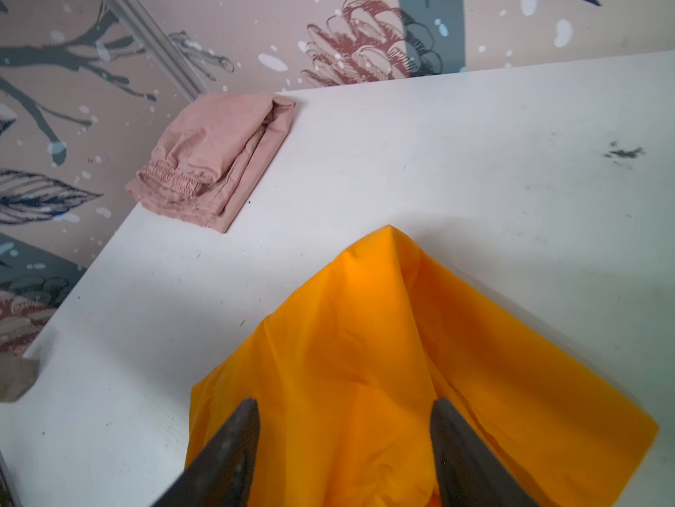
If you measured straight from the pink shorts at (213, 154) to the table at (468, 154) with a ruler, what would you get? In centimeters, please. -> 39.9
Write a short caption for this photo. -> Gripper over orange cloth on a white table
Between the table at (468, 154) and the pink shorts at (213, 154), how much farther out is the latter? In centimeters, please. -> 15.4
Depth estimate for the point at (481, 379), please. In centimeters, please. -> 21.7
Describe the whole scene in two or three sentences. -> Two dark gripper fingers reach over a bright orange cloth lying loosely folded on a white tabletop. A folded pink garment sits farther back on the table. Behind it is a wall decorated with leaves, branches and pale spots.
depth from camera for the point at (403, 188)
In centimeters, please. -> 34.9
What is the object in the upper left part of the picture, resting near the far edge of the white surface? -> A folded pink garment
